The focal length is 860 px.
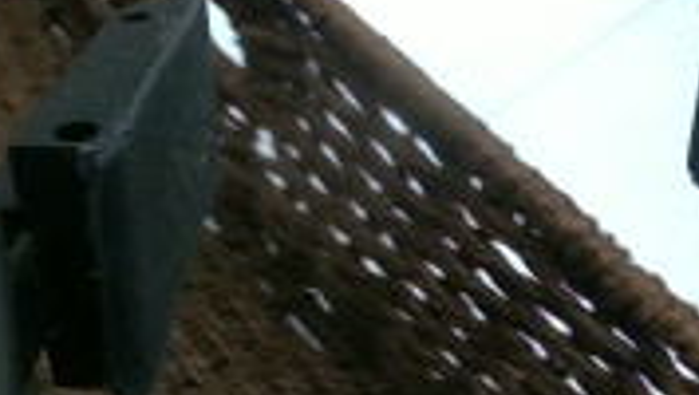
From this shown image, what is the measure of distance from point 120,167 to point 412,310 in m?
0.141

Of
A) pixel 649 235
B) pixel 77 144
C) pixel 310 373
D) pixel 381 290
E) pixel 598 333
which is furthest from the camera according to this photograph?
pixel 649 235

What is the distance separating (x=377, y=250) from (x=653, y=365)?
0.078 m

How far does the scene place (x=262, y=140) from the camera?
9.48 inches

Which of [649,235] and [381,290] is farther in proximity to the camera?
[649,235]

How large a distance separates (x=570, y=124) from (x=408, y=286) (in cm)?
15.3

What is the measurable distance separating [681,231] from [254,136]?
165 millimetres

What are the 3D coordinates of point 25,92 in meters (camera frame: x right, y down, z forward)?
(-0.115, -0.038, 0.310)

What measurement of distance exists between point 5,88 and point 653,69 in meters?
0.258

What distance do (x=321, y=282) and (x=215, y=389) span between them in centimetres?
4.4

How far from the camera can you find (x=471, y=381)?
0.206 m

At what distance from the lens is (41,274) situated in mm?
83

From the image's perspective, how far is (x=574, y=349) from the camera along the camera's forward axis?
0.564 ft

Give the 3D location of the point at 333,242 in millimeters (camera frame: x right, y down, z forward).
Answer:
(-4, 12, 231)

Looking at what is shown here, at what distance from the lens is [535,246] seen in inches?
6.65

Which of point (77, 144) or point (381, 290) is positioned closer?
point (77, 144)

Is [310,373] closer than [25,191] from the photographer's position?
No

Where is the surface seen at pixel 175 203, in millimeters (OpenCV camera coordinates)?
(-19, 0, 97)

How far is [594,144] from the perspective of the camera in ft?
1.082

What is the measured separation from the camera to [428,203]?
0.192 m

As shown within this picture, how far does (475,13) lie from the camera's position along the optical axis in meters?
0.367

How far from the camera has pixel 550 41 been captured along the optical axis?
1.188ft

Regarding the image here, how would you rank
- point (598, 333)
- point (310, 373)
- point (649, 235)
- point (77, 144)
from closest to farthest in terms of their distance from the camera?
point (77, 144) → point (598, 333) → point (310, 373) → point (649, 235)
